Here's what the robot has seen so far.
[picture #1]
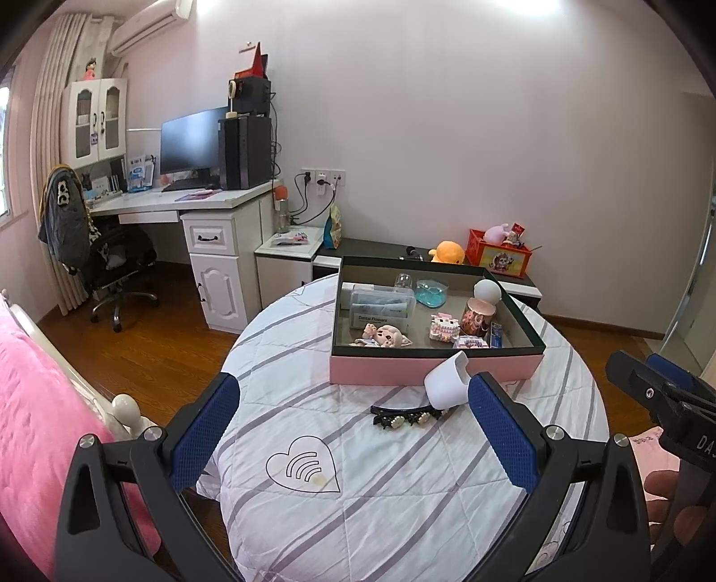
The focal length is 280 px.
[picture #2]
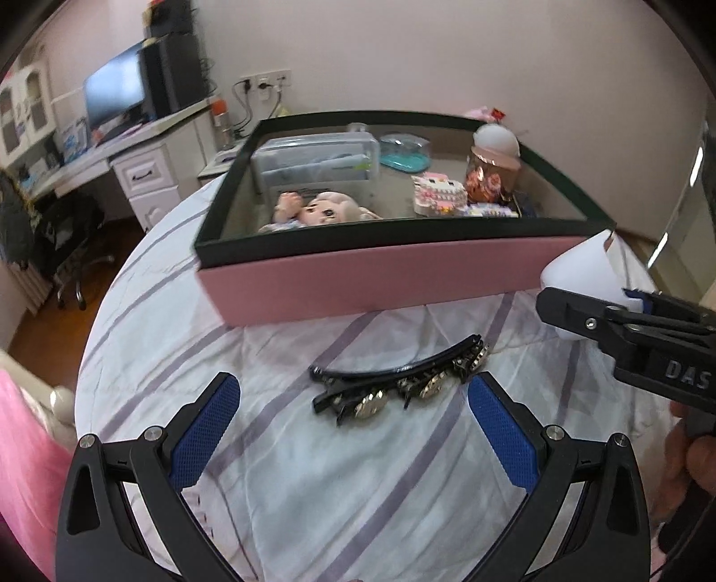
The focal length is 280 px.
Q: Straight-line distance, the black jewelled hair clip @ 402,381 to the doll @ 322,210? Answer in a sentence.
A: The distance separating the black jewelled hair clip @ 402,381 and the doll @ 322,210 is roughly 104 mm.
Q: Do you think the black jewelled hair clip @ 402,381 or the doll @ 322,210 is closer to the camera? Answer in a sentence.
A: Comparing the black jewelled hair clip @ 402,381 with the doll @ 322,210, the nearer to the camera is the black jewelled hair clip.
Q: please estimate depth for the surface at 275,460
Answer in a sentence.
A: The range from the camera to the surface at 275,460 is 100 mm.
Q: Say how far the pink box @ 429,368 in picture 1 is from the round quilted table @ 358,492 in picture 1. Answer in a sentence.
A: From the pink box @ 429,368 in picture 1 to the round quilted table @ 358,492 in picture 1 it is 159 mm.
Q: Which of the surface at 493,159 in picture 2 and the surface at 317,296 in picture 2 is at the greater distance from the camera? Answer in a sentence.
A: Seen from the camera, of the surface at 493,159 in picture 2 and the surface at 317,296 in picture 2 the further one is the surface at 493,159 in picture 2.
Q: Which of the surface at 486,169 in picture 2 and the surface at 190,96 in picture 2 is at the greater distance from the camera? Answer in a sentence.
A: Of the surface at 486,169 in picture 2 and the surface at 190,96 in picture 2, the one sitting further away is the surface at 190,96 in picture 2.
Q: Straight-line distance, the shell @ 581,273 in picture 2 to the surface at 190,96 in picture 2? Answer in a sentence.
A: The real-world distance between the shell @ 581,273 in picture 2 and the surface at 190,96 in picture 2 is approximately 1367 mm.
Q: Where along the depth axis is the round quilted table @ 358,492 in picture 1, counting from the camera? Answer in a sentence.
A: Seen from the camera, the round quilted table @ 358,492 in picture 1 lies at a depth of 198 mm.
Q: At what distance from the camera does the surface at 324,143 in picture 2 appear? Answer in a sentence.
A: Looking through the camera, the surface at 324,143 in picture 2 is about 176 mm away.
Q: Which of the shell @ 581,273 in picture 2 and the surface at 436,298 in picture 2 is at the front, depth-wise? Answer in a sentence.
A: Measured from the camera, the closer of the shell @ 581,273 in picture 2 and the surface at 436,298 in picture 2 is the shell @ 581,273 in picture 2.
